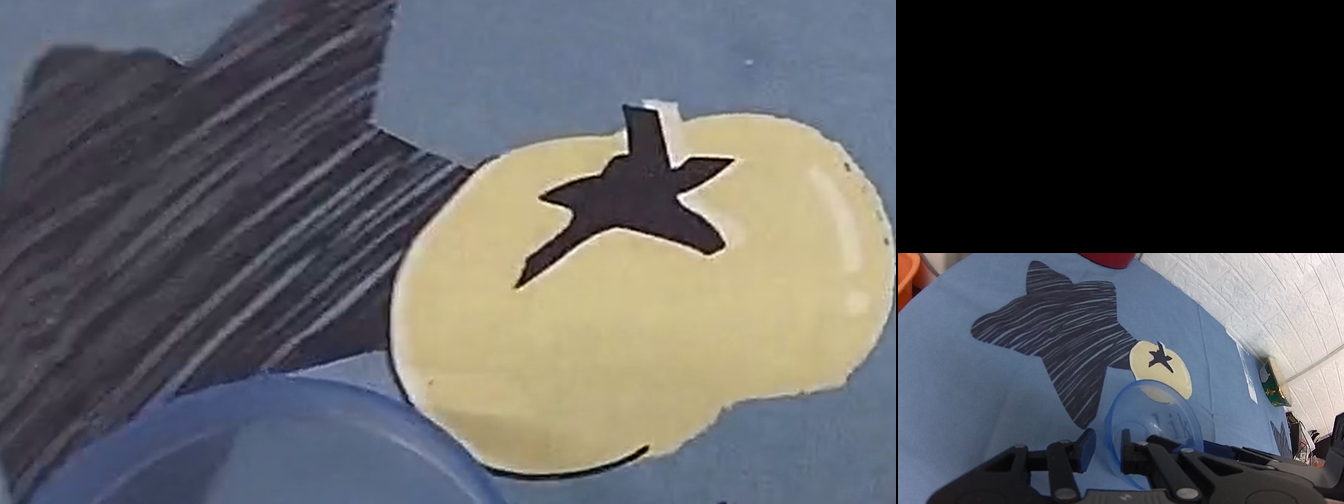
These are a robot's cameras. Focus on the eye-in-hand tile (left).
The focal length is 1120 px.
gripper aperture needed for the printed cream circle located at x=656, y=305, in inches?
4.4 in.
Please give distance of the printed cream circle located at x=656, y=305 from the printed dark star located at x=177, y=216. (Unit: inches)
5.4 in.
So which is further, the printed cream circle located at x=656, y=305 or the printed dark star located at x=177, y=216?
The printed dark star.
